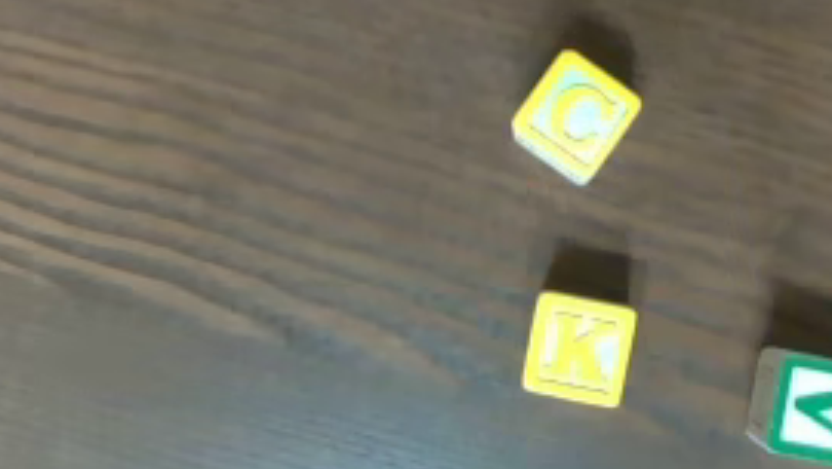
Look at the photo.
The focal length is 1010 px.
### Determine the physical width of the yellow-faced cube at pixel column 583, row 328.
0.029 metres

### From this vantage point, how far off is the yellow-faced cube at pixel column 583, row 328?
0.302 metres

